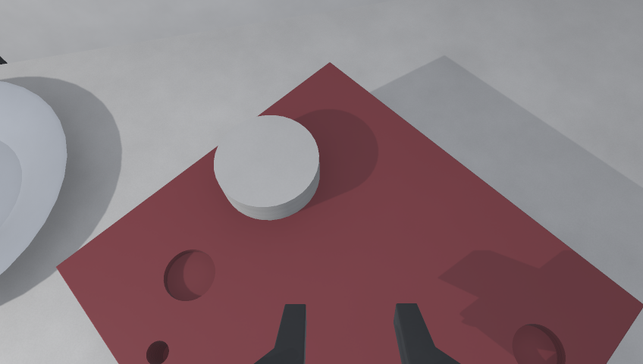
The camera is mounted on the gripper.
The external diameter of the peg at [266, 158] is 5.0 centimetres.
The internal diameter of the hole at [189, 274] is 2.3 centimetres.
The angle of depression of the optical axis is 64°.
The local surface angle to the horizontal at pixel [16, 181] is 0°.
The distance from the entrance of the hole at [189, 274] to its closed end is 0.4 centimetres.
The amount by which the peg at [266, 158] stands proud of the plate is 1.7 centimetres.
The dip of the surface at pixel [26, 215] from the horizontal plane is 22°.
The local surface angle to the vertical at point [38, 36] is 0°.
